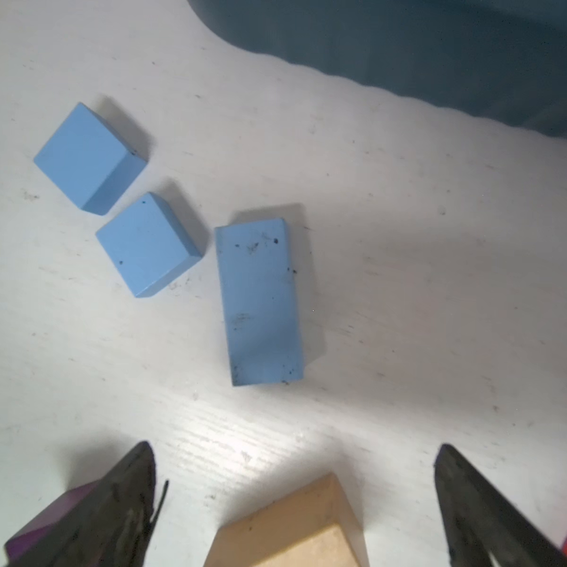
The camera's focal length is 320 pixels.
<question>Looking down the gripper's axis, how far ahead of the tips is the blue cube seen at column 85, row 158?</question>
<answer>about 0.072 m</answer>
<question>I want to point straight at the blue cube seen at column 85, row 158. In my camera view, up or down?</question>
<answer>up</answer>
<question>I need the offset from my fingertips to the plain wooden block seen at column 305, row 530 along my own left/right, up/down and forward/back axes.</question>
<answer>0.003 m right / 0.036 m down / 0.002 m forward</answer>
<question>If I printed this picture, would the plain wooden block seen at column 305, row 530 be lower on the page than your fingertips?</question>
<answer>yes</answer>
